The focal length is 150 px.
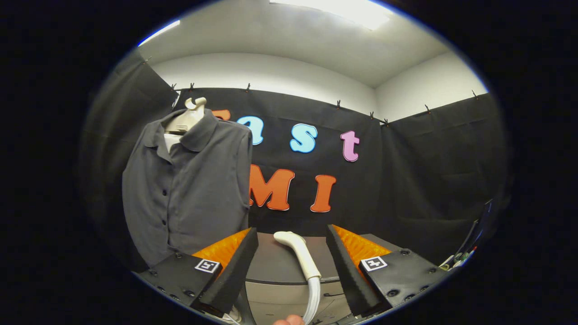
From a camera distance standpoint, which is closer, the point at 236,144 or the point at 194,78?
the point at 236,144

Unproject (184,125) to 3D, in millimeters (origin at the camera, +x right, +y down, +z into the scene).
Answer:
(-341, -154, 354)

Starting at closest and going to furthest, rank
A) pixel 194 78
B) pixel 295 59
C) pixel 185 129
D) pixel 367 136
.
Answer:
pixel 185 129
pixel 367 136
pixel 194 78
pixel 295 59

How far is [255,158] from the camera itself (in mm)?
1042

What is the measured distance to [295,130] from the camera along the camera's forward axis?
45.03 inches

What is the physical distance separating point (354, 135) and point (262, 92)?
96.8 cm

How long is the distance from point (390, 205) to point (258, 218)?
120.4 cm

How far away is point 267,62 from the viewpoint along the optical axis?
1.790 metres

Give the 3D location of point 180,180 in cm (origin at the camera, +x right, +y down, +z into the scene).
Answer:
(-30.2, 3.8, 31.4)

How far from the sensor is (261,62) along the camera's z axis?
5.791 feet

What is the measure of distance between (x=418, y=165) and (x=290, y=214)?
47.76 inches

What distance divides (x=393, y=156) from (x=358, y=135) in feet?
1.484

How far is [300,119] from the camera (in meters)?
1.175

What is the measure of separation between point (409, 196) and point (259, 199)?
1273 millimetres

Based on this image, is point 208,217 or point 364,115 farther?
point 364,115

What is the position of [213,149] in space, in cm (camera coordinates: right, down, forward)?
(-21.6, -6.0, 35.7)

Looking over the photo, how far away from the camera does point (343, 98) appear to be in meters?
2.044

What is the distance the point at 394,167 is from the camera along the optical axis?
121.2 centimetres

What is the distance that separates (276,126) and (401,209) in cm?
138.3

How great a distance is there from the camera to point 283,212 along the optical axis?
3.471 ft

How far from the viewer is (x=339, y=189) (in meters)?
1.179

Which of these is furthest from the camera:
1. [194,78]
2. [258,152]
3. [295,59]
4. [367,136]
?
[295,59]
